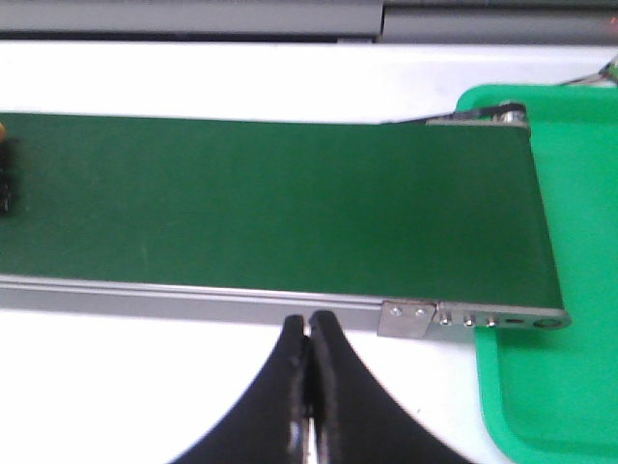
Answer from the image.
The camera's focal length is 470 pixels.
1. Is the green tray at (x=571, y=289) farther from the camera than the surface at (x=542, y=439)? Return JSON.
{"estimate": true}
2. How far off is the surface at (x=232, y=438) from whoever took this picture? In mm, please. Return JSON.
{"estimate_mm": 67}
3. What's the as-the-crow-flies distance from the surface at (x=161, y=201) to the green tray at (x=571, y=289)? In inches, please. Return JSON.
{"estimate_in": 12.6}
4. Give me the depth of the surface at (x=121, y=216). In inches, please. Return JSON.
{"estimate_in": 13.6}
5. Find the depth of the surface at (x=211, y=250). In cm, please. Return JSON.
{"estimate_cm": 32.7}
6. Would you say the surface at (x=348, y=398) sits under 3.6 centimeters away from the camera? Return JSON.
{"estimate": false}
